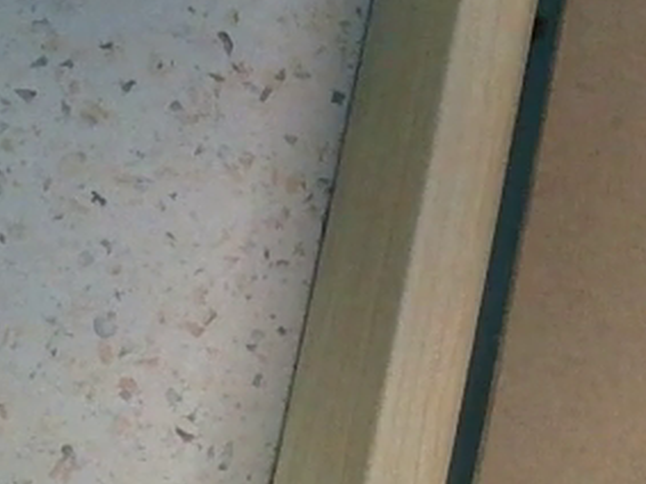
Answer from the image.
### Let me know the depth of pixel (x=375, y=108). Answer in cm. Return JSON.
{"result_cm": 16.4}

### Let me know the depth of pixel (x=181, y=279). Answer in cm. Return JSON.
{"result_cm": 14.8}

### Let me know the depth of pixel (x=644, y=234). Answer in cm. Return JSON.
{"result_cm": 16.4}

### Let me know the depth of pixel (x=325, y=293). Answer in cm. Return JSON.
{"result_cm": 16.3}

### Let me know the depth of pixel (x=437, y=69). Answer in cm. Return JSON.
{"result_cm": 15.6}

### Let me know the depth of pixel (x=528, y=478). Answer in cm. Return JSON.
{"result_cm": 16.2}

